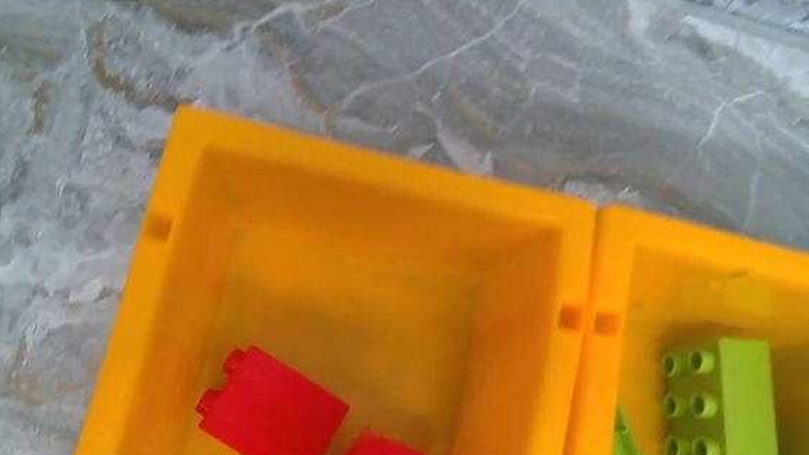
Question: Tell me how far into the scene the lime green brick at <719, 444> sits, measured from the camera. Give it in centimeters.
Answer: 20 cm.

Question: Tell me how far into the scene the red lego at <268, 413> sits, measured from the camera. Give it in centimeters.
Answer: 18 cm.

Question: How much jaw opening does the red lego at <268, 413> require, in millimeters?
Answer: 38 mm.

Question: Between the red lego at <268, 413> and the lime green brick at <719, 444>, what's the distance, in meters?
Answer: 0.16 m.

